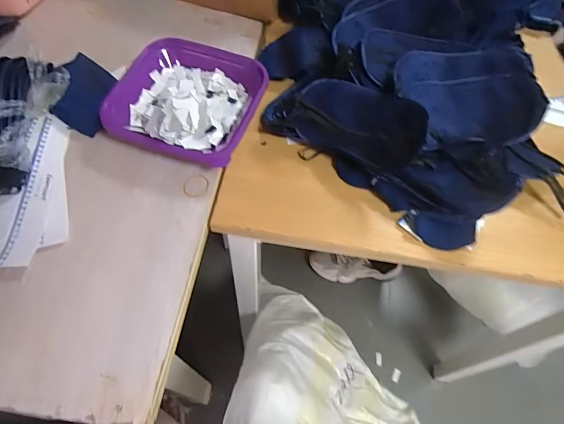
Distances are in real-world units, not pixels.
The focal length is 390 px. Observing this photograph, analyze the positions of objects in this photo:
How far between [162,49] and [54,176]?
0.747 feet

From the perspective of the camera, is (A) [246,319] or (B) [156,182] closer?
(B) [156,182]

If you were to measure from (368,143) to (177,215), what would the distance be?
249 millimetres

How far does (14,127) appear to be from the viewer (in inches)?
17.49

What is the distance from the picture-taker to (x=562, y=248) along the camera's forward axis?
47.5 centimetres

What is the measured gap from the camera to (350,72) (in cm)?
50.9

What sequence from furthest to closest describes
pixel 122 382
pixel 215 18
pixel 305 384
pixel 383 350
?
pixel 383 350 → pixel 215 18 → pixel 305 384 → pixel 122 382

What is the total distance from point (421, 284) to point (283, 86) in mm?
949

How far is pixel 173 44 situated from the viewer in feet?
1.824

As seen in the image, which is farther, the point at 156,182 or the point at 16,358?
the point at 156,182

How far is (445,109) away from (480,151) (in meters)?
0.069

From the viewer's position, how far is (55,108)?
1.677ft

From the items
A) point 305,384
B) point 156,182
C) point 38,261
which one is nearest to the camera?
point 38,261

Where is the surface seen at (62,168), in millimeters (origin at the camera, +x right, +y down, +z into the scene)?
(-279, -56, 495)

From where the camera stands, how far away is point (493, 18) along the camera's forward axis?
590mm

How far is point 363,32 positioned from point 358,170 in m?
0.190

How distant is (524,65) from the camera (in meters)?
0.506

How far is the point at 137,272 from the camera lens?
0.432 meters

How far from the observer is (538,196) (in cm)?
51.4

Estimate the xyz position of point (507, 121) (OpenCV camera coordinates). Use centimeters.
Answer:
(28.6, -11.5, 49.5)

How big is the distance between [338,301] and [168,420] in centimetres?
57.0

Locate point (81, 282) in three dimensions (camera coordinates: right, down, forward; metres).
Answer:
(-0.219, 0.076, 0.425)
